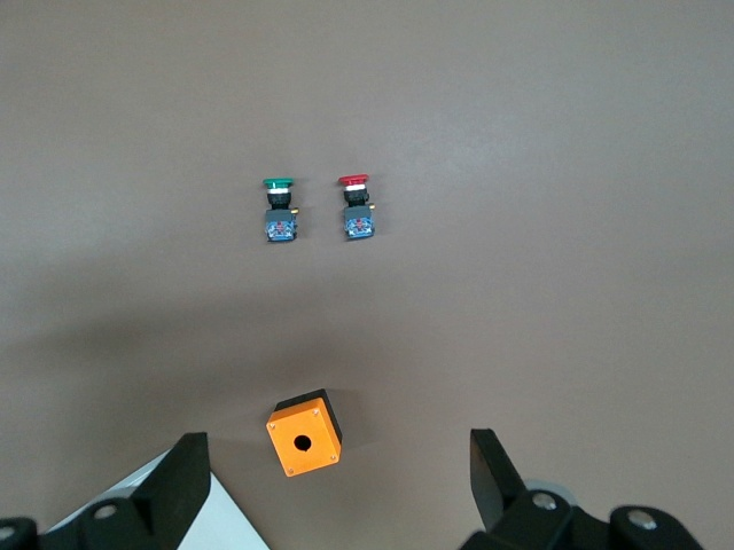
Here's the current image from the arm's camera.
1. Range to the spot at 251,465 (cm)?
around 63.3 centimetres
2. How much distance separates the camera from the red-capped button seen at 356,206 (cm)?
around 54.9 centimetres
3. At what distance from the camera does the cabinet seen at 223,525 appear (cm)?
around 62.9 centimetres
